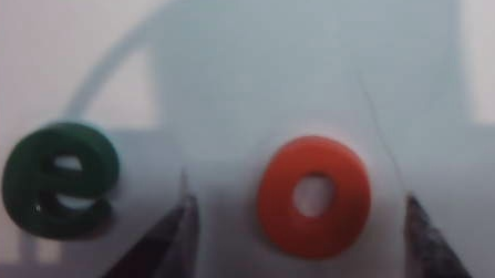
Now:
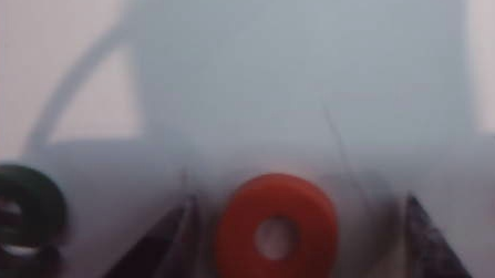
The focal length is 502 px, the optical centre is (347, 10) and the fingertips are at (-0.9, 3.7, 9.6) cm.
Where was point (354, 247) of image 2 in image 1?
[386, 204]
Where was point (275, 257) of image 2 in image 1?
[312, 214]
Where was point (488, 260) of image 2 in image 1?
out of view
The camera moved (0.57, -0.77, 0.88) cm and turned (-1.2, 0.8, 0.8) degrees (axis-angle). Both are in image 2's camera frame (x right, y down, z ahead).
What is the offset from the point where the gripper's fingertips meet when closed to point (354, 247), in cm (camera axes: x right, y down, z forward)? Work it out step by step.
Same point in image 1: (386, 204)
Lens distortion: small
With the camera's turn undone = (386, 204) rotated by (1.2, -0.8, -0.8) degrees = (381, 191)
Shift in y = 191 - 247 = -56 px
Pixels from centre = 191 - 10 = 181 px
Depth = (focal length · move down - pixels from centre · move ahead) / shift = (502 · (-0.77) - 181 · 0.88) / (-56) = (-386.54 - 159.28) / (-56) = -545.82 / (-56) = 9.7 cm
Right of the camera = (x - centre x) · depth / focal length = (354 - 347) · 9.7 / 502 = 0.1 cm
Down from the camera = (y - centre y) · depth / focal length = (247 - 10) · 9.7 / 502 = 4.6 cm
From the fingertips = (right, down, depth) - fingertips = (0.1, 4.6, 9.7) - (-0.9, 3.7, 9.6) = (1.0, 0.9, 0.1) cm
If I closed now, would that point be between the fingertips? yes
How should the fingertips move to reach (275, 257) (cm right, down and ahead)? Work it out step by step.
Same point in image 1: (312, 214)
Lens distortion: small
With the camera's turn undone = (312, 214) rotated by (1.2, -0.8, -0.8) degrees = (308, 203)
Shift in y = 203 - 257 = -54 px
Pixels from centre = 203 - 10 = 193 px
Depth = (focal length · move down - pixels from centre · move ahead) / shift = (502 · (-0.77) - 193 · 0.88) / (-54) = (-386.54 - 169.84) / (-54) = -556.38 / (-54) = 10.3 cm
Right of the camera = (x - centre x) · depth / focal length = (275 - 347) · 10.3 / 502 = -1.5 cm
Down from the camera = (y - centre y) · depth / focal length = (257 - 10) · 10.3 / 502 = 5.1 cm
From the fingertips = (right, down, depth) - fingertips = (-1.5, 5.1, 10.3) - (-0.9, 3.7, 9.6) = (-0.6, 1.4, 0.7) cm
If I closed now, would that point be between the fingertips? maybe
